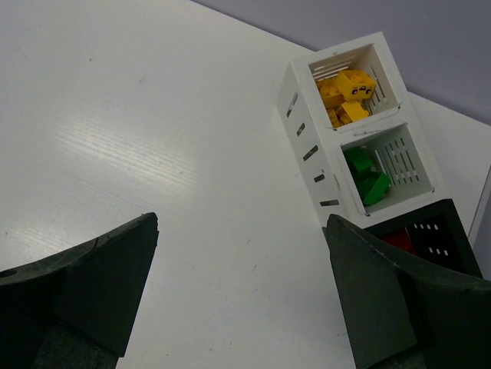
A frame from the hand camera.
Prompt: Given a maximum fingertip travel of 39cm, is the small green plastic lego brick at (360, 163) within reach of the gripper? True or false?
Response: true

Prompt: which way do i move the gripper sideways to line up with the white container at (391, 134)?
Response: right

